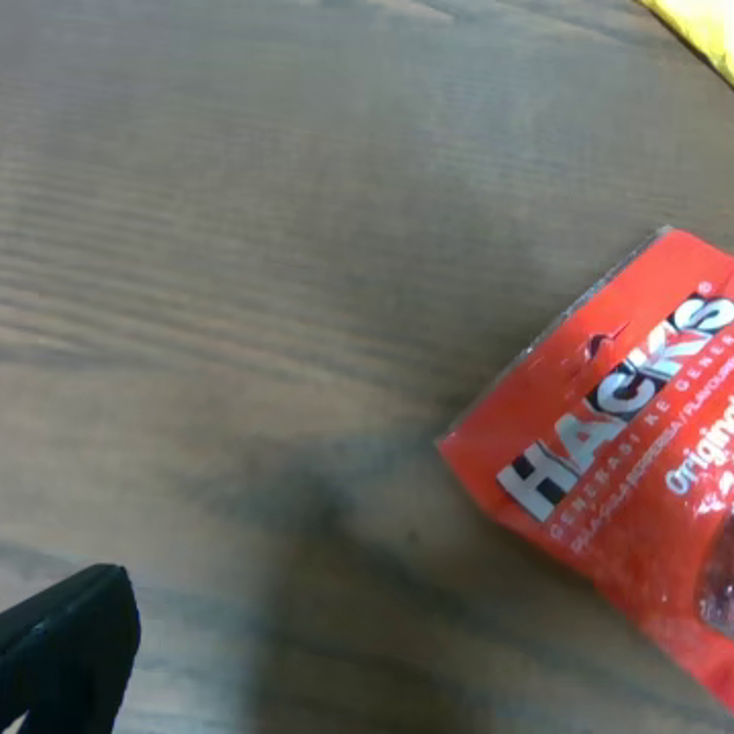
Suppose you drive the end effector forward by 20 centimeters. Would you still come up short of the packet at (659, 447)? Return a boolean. False
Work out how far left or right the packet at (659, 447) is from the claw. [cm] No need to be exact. Something like 6 centimeters right.
